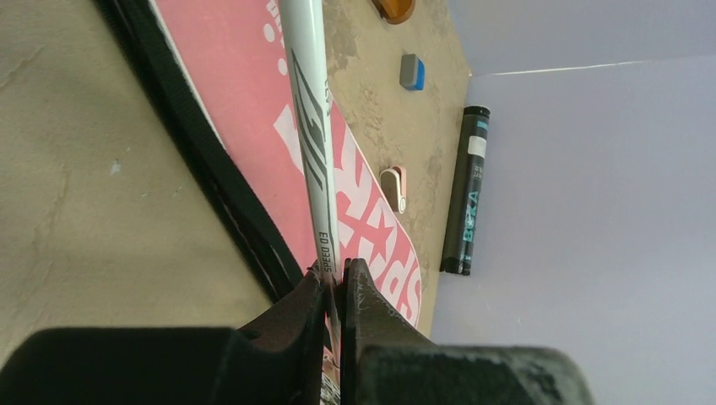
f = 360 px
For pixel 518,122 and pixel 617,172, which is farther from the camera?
pixel 518,122

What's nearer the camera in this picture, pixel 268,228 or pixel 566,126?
pixel 268,228

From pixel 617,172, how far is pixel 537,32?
33.0 cm

